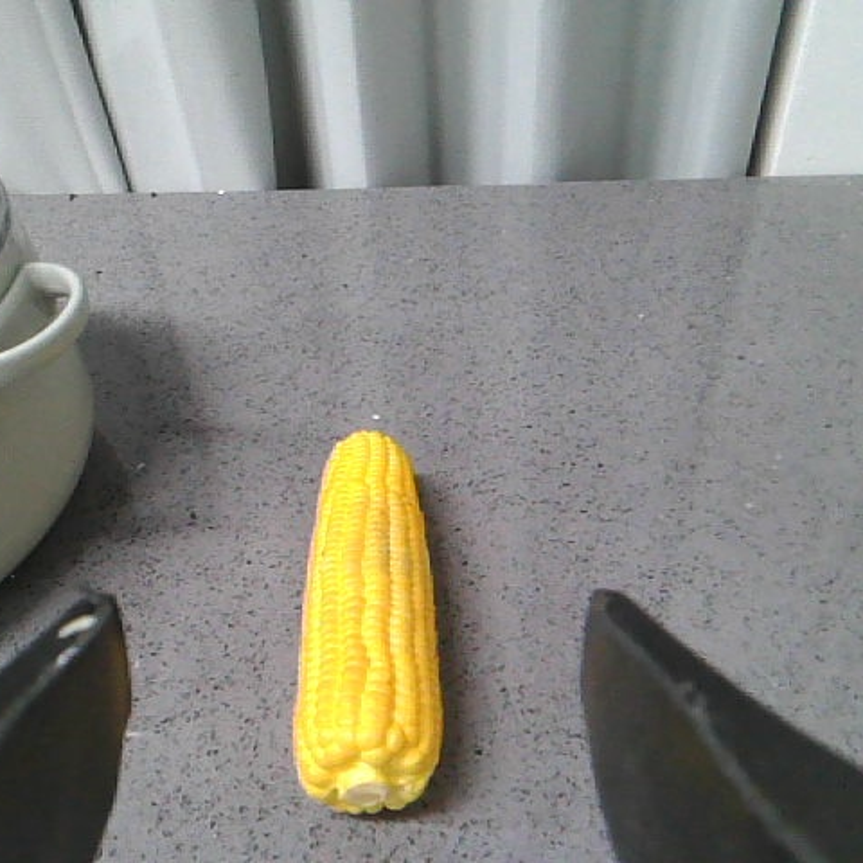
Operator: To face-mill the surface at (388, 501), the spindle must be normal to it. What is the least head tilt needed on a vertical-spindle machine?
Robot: about 25 deg
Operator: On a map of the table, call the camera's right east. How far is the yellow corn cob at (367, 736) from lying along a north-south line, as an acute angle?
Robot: about 1 deg
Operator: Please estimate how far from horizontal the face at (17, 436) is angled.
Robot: about 85 deg
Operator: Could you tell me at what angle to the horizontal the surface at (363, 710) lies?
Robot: about 6 deg
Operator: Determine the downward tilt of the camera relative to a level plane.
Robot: about 43 deg
